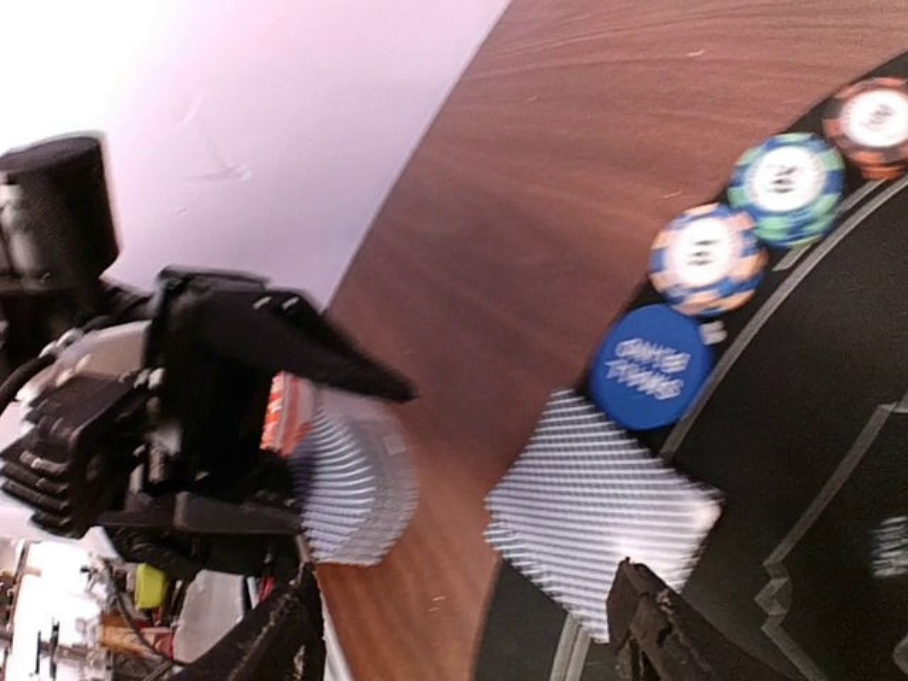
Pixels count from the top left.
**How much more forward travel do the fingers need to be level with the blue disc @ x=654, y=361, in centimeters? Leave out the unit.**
8.7

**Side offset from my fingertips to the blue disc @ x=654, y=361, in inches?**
right by 2.7

